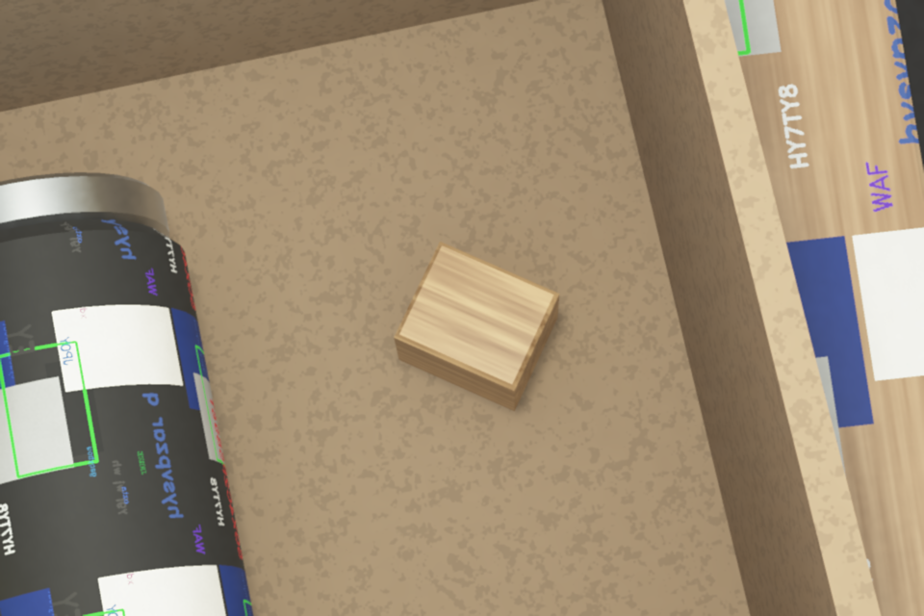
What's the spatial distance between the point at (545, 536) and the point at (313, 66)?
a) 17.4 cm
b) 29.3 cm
a)
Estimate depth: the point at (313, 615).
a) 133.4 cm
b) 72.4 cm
b)
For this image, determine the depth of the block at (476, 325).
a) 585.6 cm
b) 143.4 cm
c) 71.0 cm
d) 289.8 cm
c)
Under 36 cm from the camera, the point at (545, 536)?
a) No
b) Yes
a)
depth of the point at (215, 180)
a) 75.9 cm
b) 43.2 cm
a)
